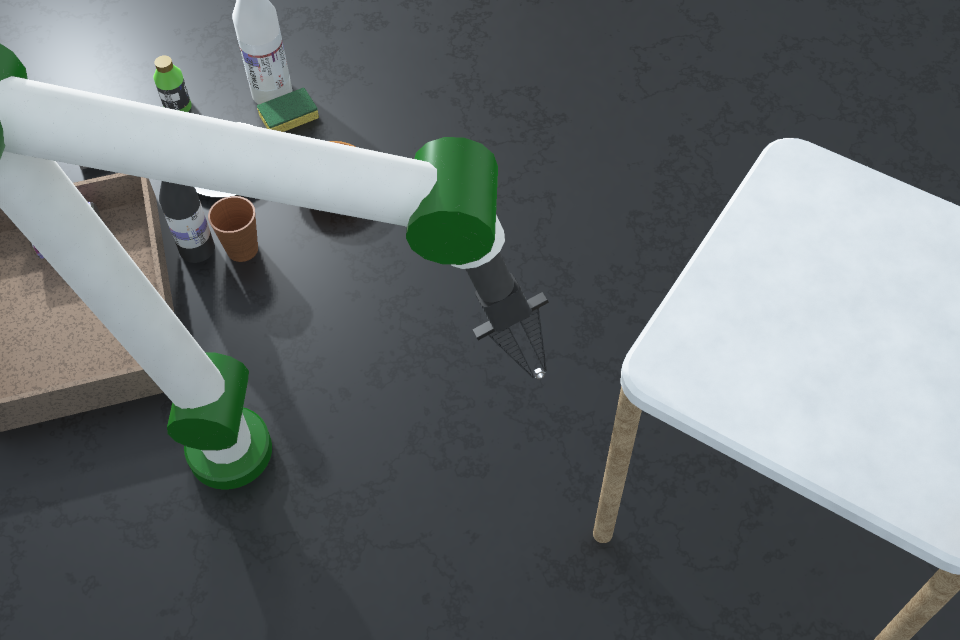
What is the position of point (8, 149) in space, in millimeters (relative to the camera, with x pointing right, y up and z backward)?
(-453, 164, -1069)

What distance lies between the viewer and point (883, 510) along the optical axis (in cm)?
111.3

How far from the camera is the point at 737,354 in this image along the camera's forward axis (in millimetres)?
1216

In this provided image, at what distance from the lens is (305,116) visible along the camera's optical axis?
202.0cm

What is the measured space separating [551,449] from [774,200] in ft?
1.748

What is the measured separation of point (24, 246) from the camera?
1.881m

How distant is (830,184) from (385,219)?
553mm

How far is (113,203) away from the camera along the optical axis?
1.917 m

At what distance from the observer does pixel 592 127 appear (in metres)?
2.023

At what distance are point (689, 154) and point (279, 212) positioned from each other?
0.731 m

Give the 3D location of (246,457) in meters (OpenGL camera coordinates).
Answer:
(-0.341, -0.201, -1.624)

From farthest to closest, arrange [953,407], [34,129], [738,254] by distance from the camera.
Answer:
[738,254] → [953,407] → [34,129]

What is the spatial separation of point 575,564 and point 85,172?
1109 millimetres

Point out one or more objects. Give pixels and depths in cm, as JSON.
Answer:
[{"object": "sponge", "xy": [288, 111], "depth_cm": 201.5}, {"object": "bottle", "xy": [186, 221], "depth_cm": 177.3}]

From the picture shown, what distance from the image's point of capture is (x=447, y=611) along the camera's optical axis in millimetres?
1530

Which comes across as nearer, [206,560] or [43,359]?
[206,560]

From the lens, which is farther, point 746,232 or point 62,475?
point 62,475

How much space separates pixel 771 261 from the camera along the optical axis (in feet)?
4.214
